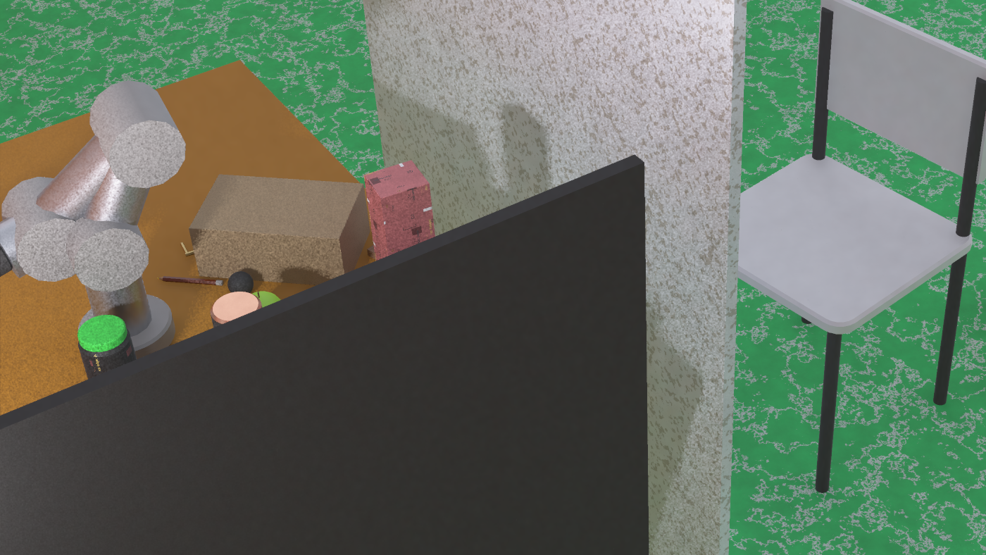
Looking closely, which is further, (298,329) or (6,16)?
(6,16)

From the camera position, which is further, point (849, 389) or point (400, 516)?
point (849, 389)

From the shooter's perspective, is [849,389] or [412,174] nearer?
[412,174]

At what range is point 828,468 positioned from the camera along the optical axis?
133.52 inches

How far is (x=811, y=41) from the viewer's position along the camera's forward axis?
4812 mm

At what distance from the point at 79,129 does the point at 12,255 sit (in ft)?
2.224

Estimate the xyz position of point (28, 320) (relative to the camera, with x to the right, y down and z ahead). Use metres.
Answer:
(-0.719, 0.066, 2.575)

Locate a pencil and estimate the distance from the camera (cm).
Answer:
(191, 280), 261.4 cm

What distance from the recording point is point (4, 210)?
95.19 inches

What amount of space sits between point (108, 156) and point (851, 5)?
5.405 feet

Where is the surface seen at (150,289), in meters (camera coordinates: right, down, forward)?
(-0.538, 0.019, 2.614)

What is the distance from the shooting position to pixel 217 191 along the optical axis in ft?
8.675

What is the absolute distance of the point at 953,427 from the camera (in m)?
3.555

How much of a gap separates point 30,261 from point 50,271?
0.035 m

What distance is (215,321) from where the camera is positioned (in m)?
2.376

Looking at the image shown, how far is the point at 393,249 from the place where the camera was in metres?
2.502

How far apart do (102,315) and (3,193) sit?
1.964 feet

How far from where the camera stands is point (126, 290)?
7.947 ft
